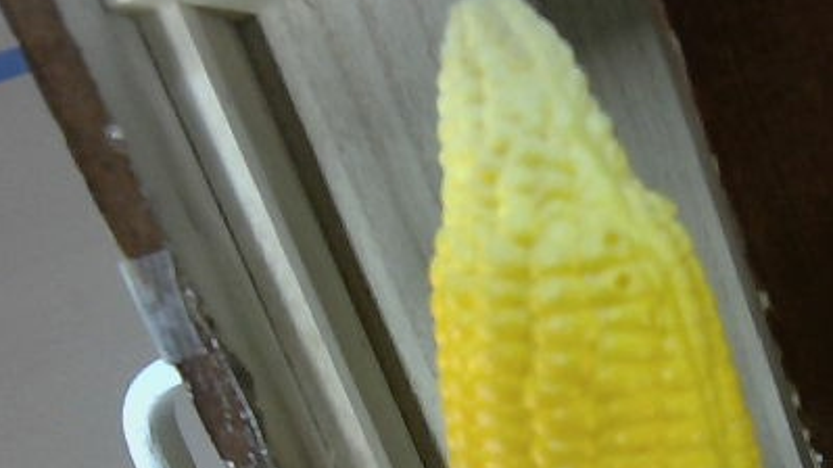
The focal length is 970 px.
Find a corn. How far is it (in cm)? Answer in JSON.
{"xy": [604, 458], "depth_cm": 12.4}
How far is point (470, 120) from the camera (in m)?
0.130
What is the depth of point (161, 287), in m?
0.174
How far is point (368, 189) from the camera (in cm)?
23.9
